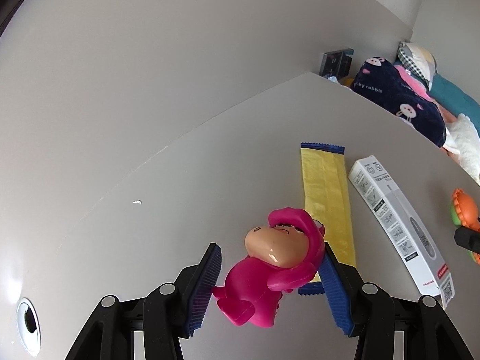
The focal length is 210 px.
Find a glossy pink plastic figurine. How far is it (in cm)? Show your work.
Location: (285, 257)
Opposite edges: (245, 246), (294, 288)
Size in the image = sqrt((294 - 245)**2 + (288 - 246)**2) = 65 px
Actual size ~ 2.9 cm
Distance from the camera = focal length * actual size / size in the image = 210 * 2.9 / 65 = 9.4 cm
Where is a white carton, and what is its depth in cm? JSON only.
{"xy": [381, 194], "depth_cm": 16.9}
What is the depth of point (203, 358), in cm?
10.8
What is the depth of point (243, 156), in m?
0.21
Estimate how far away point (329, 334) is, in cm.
12.6
